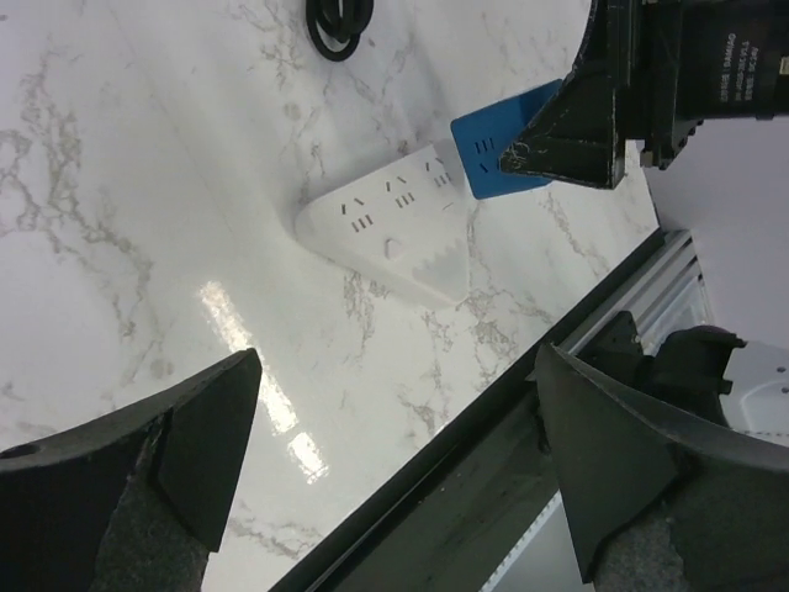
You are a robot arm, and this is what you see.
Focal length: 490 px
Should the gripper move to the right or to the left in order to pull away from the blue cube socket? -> left
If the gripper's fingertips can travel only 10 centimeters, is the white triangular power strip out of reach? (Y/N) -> Y
